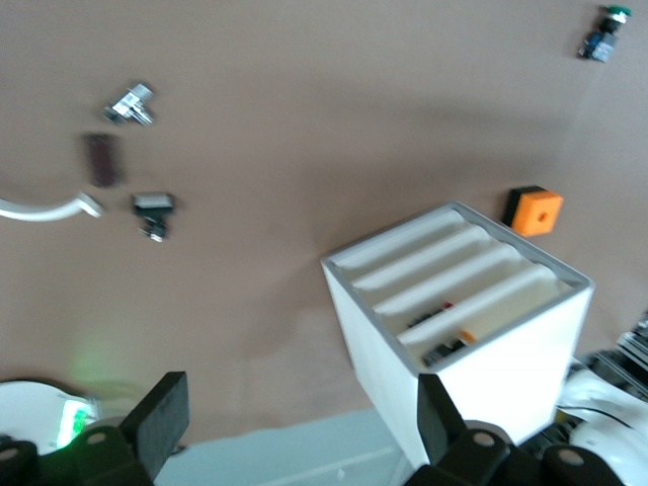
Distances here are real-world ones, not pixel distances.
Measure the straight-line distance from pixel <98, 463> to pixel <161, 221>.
Around 48.4cm
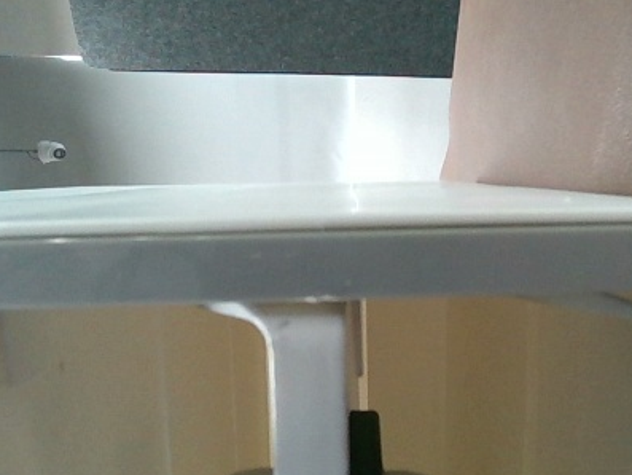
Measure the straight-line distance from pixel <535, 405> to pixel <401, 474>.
Around 12.3cm
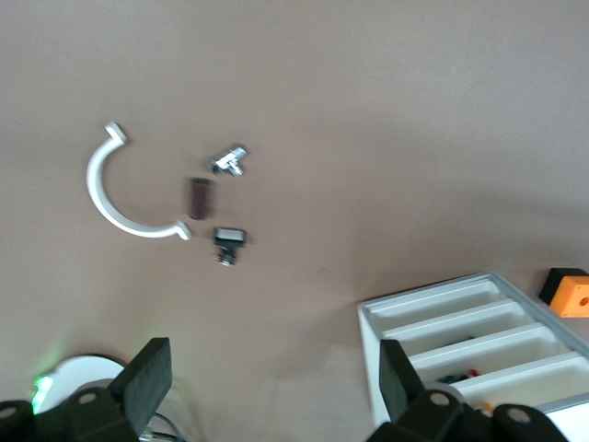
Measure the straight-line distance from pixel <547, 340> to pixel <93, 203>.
Around 75.5cm
